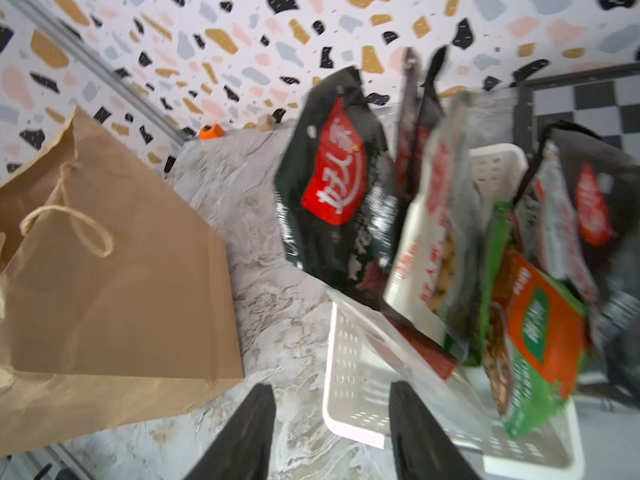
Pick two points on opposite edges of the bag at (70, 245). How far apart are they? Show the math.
True span ≈ 29.8 cm
Edge pixels: (55, 135), (96, 430)
Span in pixels = sqrt((96 - 55)^2 + (430 - 135)^2) = 298 px
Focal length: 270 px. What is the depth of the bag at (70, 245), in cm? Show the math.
Distance from the camera = focal length * true span / span in pixels = 270 * 29.8 / 298 = 27.0 cm
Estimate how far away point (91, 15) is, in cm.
54.9
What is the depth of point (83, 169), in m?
0.278
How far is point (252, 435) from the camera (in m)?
0.071
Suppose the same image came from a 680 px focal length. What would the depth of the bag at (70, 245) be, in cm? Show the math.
Distance from the camera = focal length * true span / span in pixels = 680 * 29.8 / 298 = 68.0 cm
